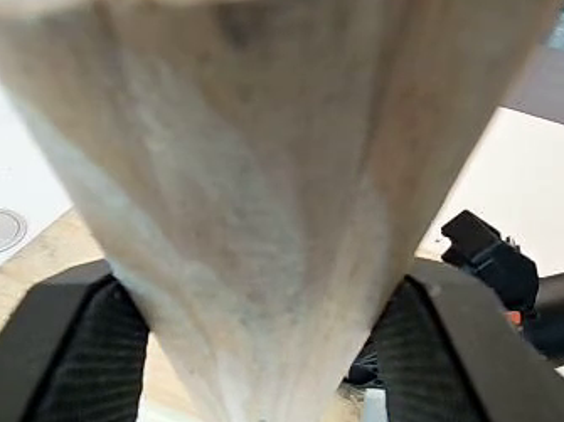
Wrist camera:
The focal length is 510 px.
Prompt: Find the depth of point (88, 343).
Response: around 66 mm

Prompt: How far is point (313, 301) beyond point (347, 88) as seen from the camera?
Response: around 22 mm

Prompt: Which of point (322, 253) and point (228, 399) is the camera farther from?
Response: point (228, 399)

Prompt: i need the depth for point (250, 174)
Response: around 54 mm

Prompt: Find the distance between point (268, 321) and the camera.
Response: around 74 mm

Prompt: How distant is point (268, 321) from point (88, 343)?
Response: around 25 mm

